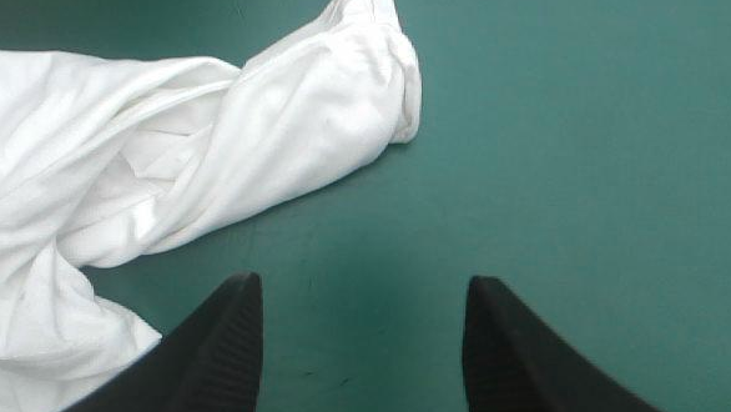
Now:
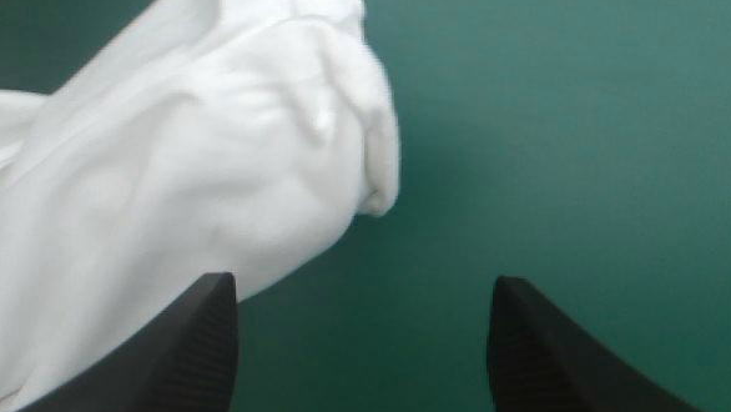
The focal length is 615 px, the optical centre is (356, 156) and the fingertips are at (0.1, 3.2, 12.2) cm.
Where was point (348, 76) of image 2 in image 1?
[398, 50]
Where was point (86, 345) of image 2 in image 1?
[246, 186]
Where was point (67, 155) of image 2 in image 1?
[263, 75]
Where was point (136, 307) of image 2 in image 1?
[279, 163]
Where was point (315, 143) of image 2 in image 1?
[381, 82]
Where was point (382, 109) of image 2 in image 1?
[414, 66]
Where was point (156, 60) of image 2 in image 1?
[311, 36]
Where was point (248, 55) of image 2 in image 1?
[354, 35]
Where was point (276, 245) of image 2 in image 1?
[355, 136]
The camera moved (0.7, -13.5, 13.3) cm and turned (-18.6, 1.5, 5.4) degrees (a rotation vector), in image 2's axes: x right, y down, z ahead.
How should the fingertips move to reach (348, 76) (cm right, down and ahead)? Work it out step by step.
In image 1: (398, 50)
Lens distortion: small
With the camera's turn undone = (398, 50) rotated by (18.6, -1.5, -5.4) degrees = (364, -179)
Parallax in y = -179 - 76 = -255 px
Pixels from centre = -179 - 156 = -335 px
Depth = (focal length × move down - pixels from centre × move ahead) / parallax = (615 × (-13.5) - (-335) × 13.3) / (-255) = (-8302.5 - (-4455.5)) / (-255) = -3847 / (-255) = 15.1 cm
Right of the camera = (x - centre x) × depth / focal length = (348 - 356) × 15.1 / 615 = -0.2 cm
Down from the camera = (y - centre y) × depth / focal length = (76 - 156) × 15.1 / 615 = -2.0 cm
From the fingertips = (right, down, depth) - fingertips = (-0.2, -2.0, 15.1) - (0.1, 3.2, 12.2) = (-0.3, -5.2, 2.9) cm
Between the fingers? no
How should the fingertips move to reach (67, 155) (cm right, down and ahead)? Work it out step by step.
In image 1: (263, 75)
Lens distortion: small
With the camera's turn undone = (263, 75) rotated by (18.6, -1.5, -5.4) degrees = (218, -134)
Parallax in y = -134 - 155 = -289 px
Pixels from centre = -134 - 156 = -290 px
Depth = (focal length × move down - pixels from centre × move ahead) / parallax = (615 × (-13.5) - (-290) × 13.3) / (-289) = (-8302.5 - (-3857)) / (-289) = -4445.5 / (-289) = 15.4 cm
Right of the camera = (x - centre x) × depth / focal length = (67 - 356) × 15.4 / 615 = -7.2 cm
Down from the camera = (y - centre y) × depth / focal length = (155 - 156) × 15.4 / 615 = 0.0 cm
From the fingertips = (right, down, depth) - fingertips = (-7.2, 0.0, 15.4) - (0.1, 3.2, 12.2) = (-7.3, -3.2, 3.2) cm
Between the fingers? no
